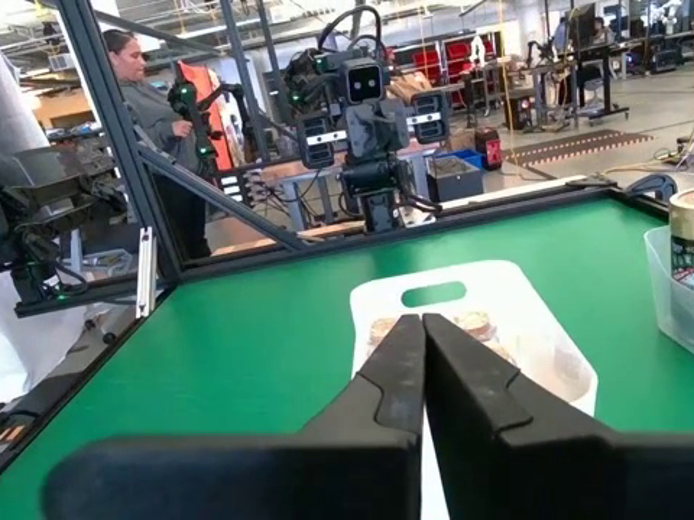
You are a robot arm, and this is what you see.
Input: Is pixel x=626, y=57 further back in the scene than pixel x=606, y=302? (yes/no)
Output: yes
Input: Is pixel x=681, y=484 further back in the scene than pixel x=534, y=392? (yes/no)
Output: no
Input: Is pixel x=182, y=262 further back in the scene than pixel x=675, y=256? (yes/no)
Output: yes
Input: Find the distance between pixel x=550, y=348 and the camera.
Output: around 287 mm
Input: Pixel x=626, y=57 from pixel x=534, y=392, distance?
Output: around 5642 mm
